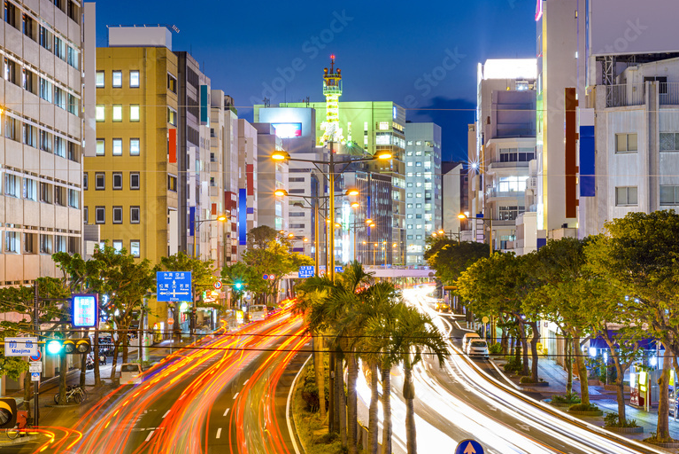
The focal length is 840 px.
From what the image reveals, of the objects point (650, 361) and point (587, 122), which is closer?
point (650, 361)

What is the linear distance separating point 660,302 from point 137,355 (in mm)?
48118

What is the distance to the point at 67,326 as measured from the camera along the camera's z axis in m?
47.6

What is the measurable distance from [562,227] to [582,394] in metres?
29.0

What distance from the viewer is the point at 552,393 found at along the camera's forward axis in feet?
162

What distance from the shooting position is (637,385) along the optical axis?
45225 millimetres

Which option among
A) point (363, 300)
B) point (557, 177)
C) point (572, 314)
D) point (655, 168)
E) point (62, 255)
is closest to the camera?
point (363, 300)

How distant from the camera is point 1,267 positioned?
48209 mm

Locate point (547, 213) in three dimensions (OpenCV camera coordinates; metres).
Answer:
(18.81, -1.24, 75.75)

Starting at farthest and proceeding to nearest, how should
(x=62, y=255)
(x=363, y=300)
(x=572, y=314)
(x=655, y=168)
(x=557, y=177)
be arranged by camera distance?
(x=557, y=177)
(x=655, y=168)
(x=62, y=255)
(x=572, y=314)
(x=363, y=300)

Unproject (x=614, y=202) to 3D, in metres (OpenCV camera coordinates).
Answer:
(19.43, -1.72, 59.09)

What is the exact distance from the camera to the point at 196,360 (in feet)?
217

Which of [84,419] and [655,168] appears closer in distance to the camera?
[84,419]

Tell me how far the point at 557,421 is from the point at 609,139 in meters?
26.9

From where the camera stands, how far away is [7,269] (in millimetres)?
49114

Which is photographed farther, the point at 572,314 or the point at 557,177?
the point at 557,177

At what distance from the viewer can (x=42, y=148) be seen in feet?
182

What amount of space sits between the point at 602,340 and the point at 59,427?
32319 millimetres

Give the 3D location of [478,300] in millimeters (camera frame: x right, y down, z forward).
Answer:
(9833, 5167, 59253)

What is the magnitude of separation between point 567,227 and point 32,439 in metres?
45.6

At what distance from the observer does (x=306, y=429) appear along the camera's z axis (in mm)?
37299

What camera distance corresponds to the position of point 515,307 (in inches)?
2147

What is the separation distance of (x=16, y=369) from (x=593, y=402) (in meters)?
30.9
